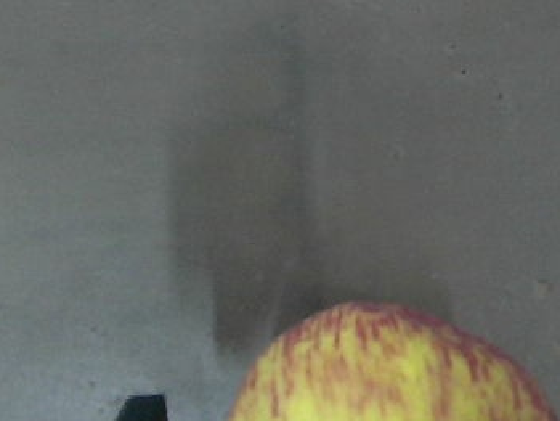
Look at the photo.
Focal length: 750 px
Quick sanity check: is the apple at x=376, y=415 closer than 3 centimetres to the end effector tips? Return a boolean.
false
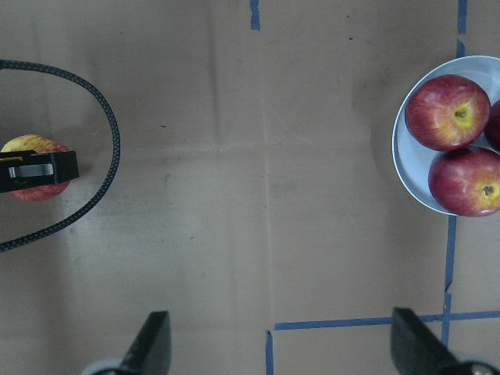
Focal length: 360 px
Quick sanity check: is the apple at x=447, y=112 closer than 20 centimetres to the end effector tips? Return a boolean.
false
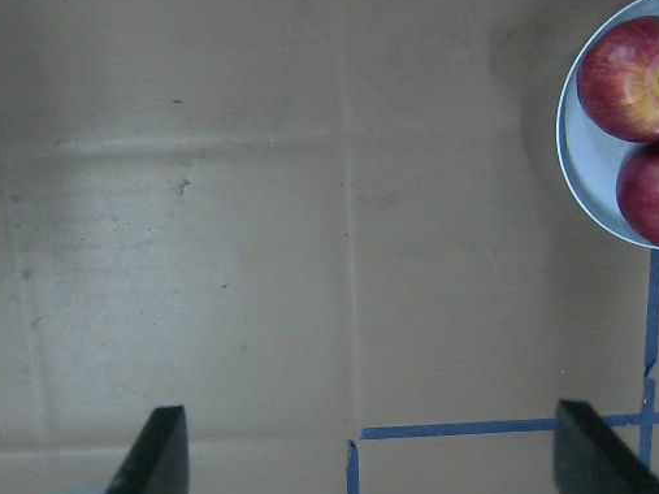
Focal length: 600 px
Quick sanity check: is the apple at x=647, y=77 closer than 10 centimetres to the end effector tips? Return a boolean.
false
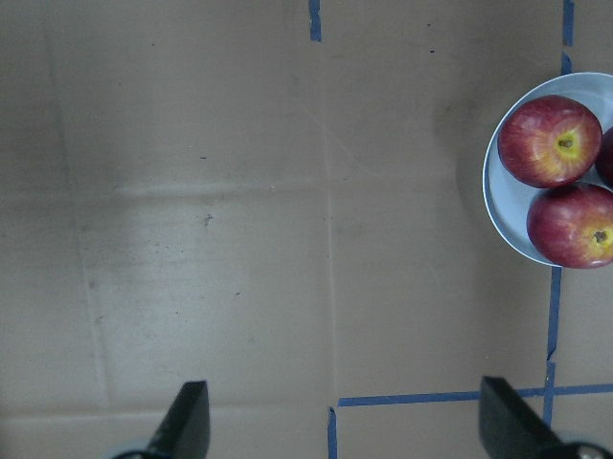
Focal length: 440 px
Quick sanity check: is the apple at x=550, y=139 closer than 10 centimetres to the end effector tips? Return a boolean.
false
